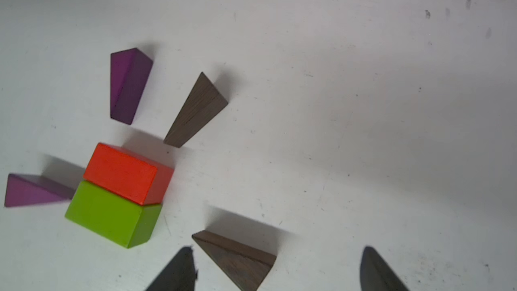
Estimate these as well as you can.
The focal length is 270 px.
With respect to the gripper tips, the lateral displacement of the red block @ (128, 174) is 12.0 centimetres to the left.
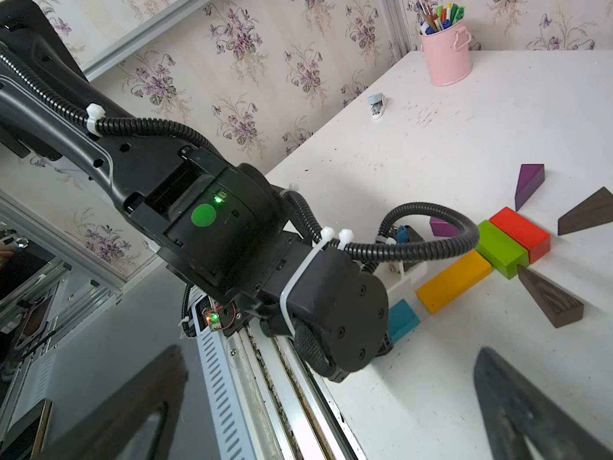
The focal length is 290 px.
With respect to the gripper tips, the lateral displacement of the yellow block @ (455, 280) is 16.0 centimetres to the right.
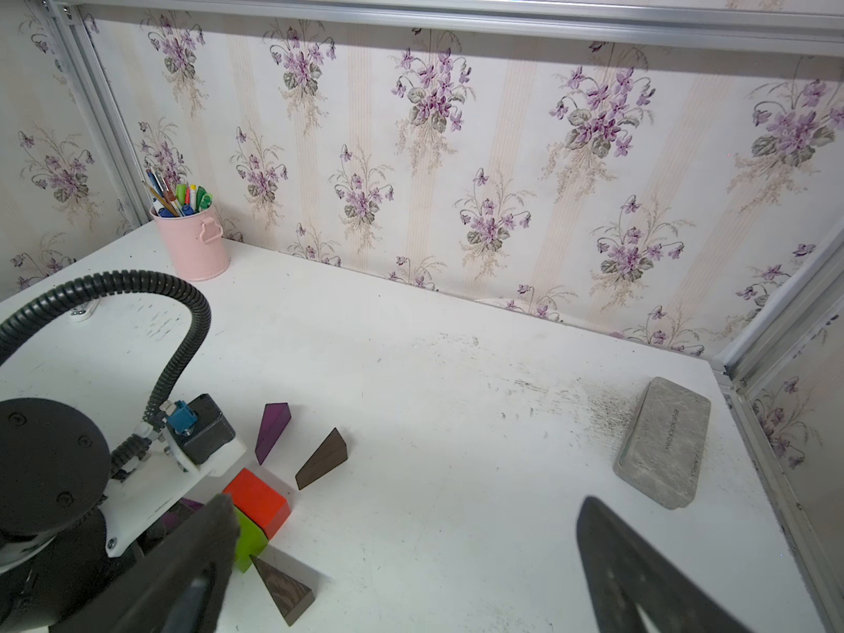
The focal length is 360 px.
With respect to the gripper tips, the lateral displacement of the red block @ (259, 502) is 13.8 centimetres to the left.
